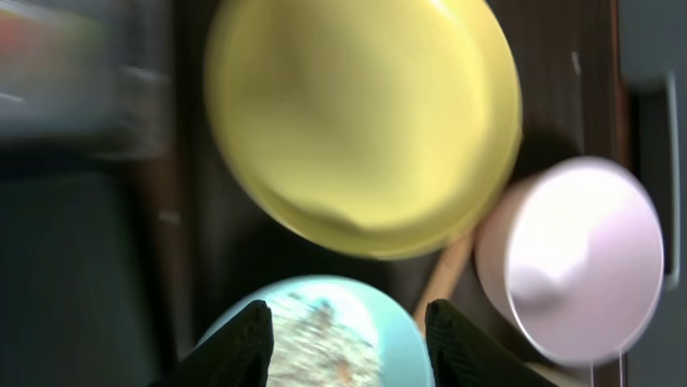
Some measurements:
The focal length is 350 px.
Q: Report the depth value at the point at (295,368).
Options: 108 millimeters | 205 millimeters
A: 205 millimeters
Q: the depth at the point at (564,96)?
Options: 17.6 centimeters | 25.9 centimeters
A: 25.9 centimeters
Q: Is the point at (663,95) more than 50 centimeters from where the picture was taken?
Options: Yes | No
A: No
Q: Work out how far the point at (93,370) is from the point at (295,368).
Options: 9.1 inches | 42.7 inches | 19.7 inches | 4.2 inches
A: 4.2 inches
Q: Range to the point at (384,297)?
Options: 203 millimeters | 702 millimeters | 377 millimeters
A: 203 millimeters
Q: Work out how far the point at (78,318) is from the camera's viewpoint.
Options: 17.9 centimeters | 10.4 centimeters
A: 17.9 centimeters
